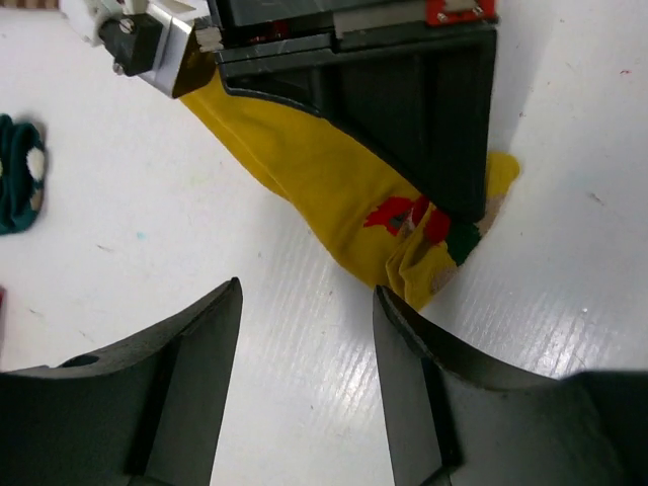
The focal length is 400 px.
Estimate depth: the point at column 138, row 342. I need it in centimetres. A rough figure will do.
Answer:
about 9 cm
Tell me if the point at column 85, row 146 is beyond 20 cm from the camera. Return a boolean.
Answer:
true
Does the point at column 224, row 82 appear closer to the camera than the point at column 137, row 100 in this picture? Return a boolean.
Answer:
true
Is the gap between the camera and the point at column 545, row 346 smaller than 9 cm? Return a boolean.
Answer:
false
